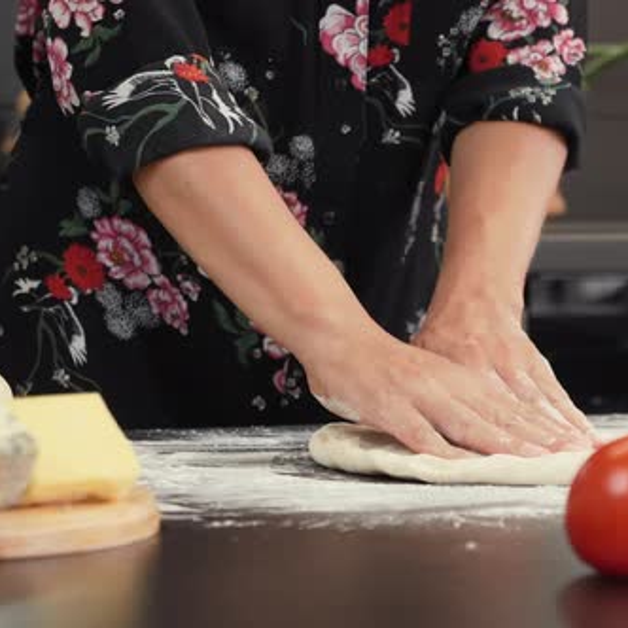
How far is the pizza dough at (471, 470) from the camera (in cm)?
133.5
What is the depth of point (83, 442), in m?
1.117
